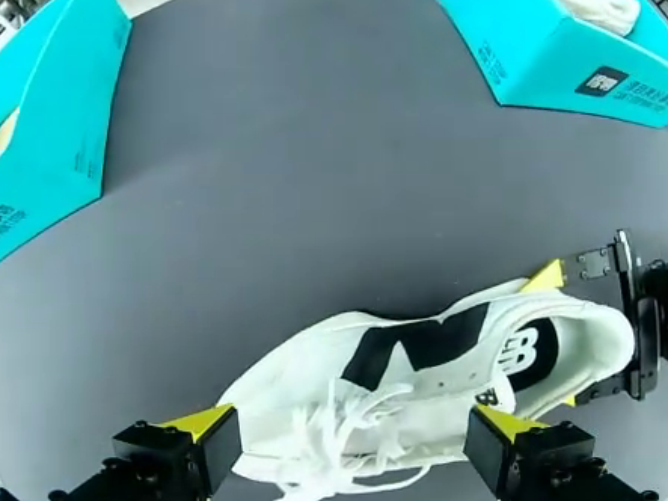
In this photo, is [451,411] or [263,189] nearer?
[451,411]

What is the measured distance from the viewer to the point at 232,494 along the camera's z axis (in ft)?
0.71

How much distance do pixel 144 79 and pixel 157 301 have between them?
0.27 meters

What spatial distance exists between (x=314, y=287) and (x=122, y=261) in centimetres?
18.9

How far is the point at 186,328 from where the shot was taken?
24.6 cm

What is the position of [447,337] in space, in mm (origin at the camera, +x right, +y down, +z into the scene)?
(66, 50, 173)

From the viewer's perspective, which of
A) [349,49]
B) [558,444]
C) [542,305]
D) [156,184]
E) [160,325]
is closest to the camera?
[558,444]

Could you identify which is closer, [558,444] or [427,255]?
[558,444]

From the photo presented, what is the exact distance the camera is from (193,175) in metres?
0.27

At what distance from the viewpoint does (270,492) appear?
21.8cm

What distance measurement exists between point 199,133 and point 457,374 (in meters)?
0.29

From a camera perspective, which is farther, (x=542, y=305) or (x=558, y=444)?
(x=542, y=305)

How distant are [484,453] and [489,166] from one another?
25.6 centimetres

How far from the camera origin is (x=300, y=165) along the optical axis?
0.27m

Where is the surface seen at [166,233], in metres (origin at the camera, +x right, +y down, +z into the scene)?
(-0.151, -0.019, 0.260)

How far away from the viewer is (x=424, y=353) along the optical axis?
17.1 centimetres

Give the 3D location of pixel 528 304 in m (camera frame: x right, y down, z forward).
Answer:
(0.120, 0.030, 0.169)

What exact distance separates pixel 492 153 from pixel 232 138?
9.50 inches

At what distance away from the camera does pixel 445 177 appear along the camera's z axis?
26.3 cm

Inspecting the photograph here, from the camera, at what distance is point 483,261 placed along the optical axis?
0.25m

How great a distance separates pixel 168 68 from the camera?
0.29 m

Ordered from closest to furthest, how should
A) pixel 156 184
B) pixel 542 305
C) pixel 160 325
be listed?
1. pixel 542 305
2. pixel 160 325
3. pixel 156 184

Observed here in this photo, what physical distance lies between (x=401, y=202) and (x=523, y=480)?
0.750ft
